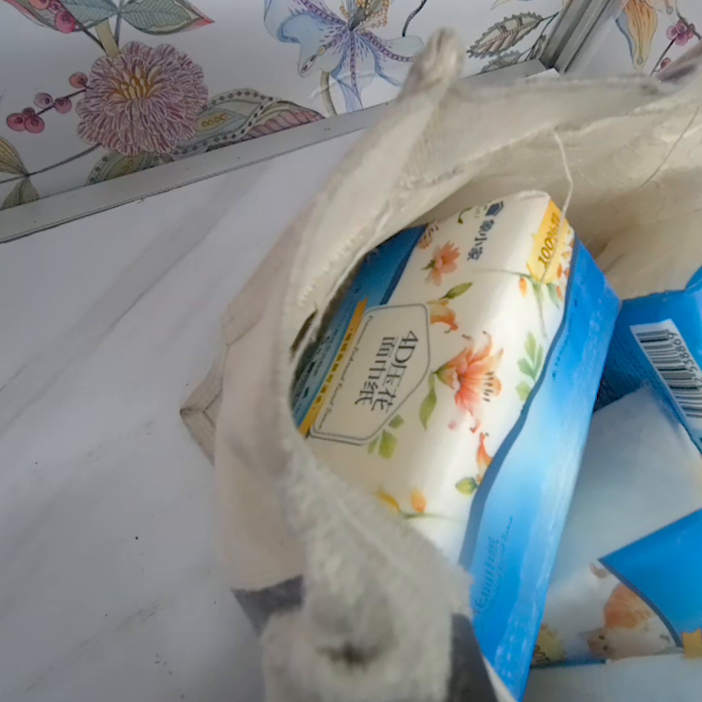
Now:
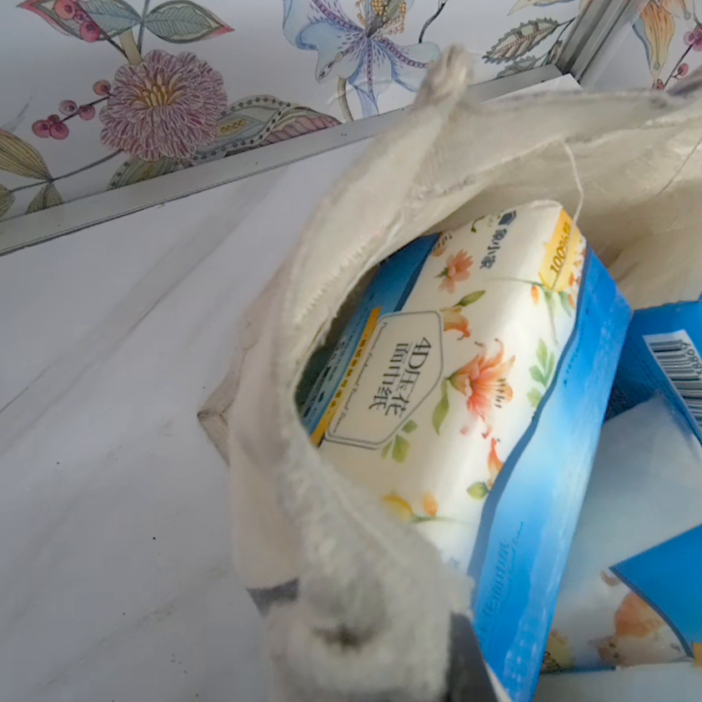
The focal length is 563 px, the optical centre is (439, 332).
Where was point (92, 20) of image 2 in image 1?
[67, 10]
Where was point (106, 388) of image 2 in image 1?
[85, 386]
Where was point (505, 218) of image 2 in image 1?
[492, 209]
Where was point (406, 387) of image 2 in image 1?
[392, 381]
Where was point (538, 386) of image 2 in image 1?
[526, 379]
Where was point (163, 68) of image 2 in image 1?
[142, 60]
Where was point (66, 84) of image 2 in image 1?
[41, 76]
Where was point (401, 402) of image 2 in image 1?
[387, 396]
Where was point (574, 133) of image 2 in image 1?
[564, 121]
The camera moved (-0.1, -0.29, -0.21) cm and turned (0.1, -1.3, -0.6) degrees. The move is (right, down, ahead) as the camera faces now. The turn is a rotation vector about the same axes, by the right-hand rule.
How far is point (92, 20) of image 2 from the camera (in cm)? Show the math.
In image 1: (67, 10)
Lens distortion: small, but non-square pixels can throw off triangulation
Depth by eye ≈ 31.8 cm
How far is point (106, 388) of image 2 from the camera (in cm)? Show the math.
In image 1: (85, 386)
Lens distortion: small
Corrected for the turn = (85, 386) rotated by (-0.1, 1.3, 0.6) degrees = (102, 383)
Parallax in y = 383 - 388 = -5 px, too small to triangulate
Depth by eye ≈ 33.5 cm
